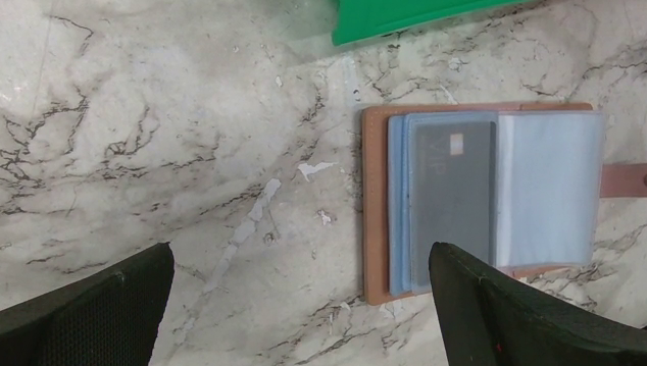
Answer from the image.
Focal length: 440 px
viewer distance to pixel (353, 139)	225 mm
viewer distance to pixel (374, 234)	228 mm
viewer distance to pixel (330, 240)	227 mm
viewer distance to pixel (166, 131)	193 mm
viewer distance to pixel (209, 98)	198 mm
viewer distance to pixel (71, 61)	177 mm
